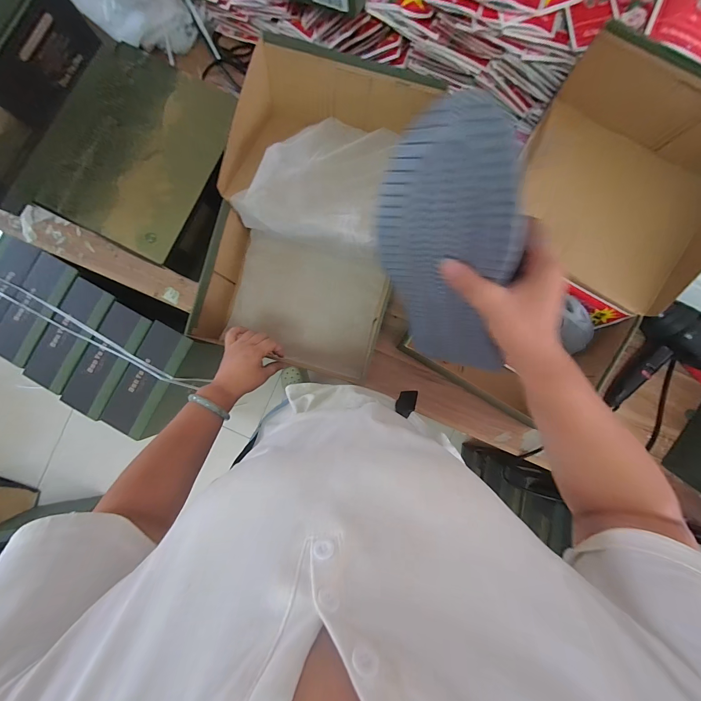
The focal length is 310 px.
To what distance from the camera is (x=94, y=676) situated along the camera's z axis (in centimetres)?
14.6

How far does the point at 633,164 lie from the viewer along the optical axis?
0.58m

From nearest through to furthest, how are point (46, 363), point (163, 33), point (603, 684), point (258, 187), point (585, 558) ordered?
point (603, 684), point (585, 558), point (258, 187), point (163, 33), point (46, 363)

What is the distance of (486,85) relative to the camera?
56.3 centimetres

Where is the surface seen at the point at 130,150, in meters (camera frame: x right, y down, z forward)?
(-0.388, -0.352, 0.544)

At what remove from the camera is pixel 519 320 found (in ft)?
0.84

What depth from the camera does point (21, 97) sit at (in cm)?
46.4

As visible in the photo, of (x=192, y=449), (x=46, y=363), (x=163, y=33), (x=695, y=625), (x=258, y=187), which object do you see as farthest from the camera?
(x=46, y=363)

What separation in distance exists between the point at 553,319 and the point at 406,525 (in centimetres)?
20.7

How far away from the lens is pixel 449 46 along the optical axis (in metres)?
0.53

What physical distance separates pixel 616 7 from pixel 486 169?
545 mm

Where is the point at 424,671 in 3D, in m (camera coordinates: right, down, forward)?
(0.034, 0.148, 0.142)

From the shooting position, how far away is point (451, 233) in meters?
0.24

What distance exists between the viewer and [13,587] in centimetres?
20.4

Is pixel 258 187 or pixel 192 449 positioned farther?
pixel 258 187

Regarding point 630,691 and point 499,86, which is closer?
point 630,691

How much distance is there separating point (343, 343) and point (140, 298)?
2.089ft

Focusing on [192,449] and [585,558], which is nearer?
[585,558]

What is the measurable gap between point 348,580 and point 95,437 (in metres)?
1.81

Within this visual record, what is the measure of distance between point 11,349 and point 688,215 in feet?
5.43

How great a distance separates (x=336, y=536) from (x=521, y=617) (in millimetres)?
108

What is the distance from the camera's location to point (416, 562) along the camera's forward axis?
184 mm

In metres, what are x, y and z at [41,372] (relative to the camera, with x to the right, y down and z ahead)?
(-0.910, 0.065, 0.911)
